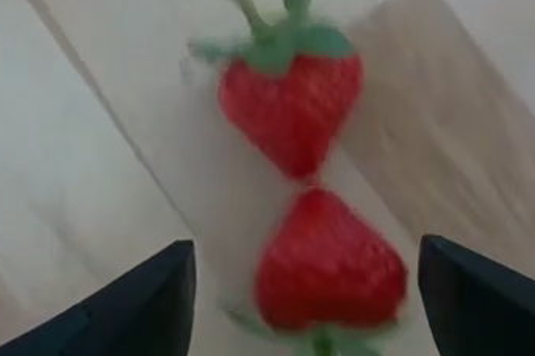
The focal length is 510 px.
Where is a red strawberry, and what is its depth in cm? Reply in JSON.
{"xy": [332, 274], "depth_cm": 9.7}
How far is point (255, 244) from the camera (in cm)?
12.6
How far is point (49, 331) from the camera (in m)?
0.07
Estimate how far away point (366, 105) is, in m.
0.13
